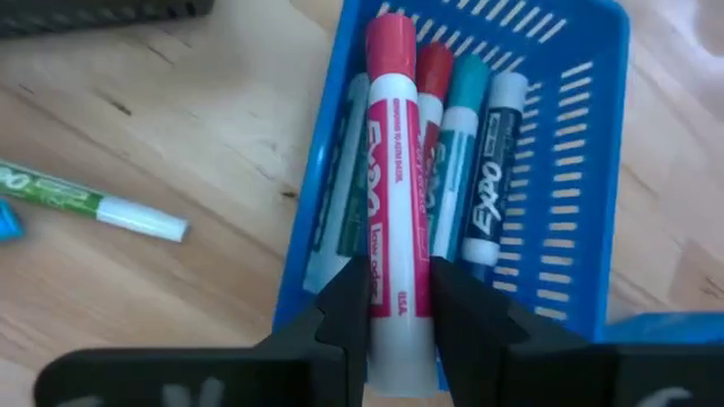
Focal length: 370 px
Which is more near to the fingers, the blue-capped white marker at (446,187) or the green marker at (43,190)? -> blue-capped white marker
